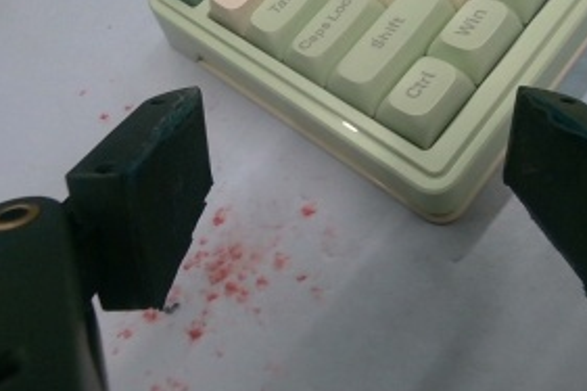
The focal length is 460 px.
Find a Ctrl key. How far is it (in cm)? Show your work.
Position in the image: (431, 93)
Opposite edges: (399, 134), (453, 64)
Apparent span = sqrt((453 - 399)**2 + (134 - 64)**2) = 88 px
Real span ~ 2.3 cm
Distance = focal length * real span / apparent span = 460 * 2.3 / 88 = 12.0 cm
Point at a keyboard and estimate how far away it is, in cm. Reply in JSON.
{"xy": [374, 9], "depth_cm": 13.8}
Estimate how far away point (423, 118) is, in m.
0.116
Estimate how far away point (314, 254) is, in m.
0.138
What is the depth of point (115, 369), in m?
0.140
